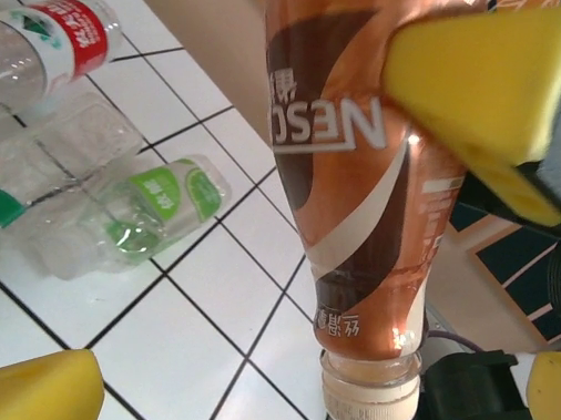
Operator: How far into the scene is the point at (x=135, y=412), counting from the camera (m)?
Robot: approx. 0.288 meters
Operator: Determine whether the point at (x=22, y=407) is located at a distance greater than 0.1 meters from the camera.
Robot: no
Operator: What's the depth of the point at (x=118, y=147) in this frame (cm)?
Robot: approx. 40.7 centimeters
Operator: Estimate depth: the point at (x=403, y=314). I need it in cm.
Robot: approx. 12.5 centimeters
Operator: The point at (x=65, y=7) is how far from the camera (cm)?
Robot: approx. 36.3 centimeters
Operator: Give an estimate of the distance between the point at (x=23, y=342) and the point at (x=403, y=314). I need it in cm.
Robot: approx. 23.9 centimeters
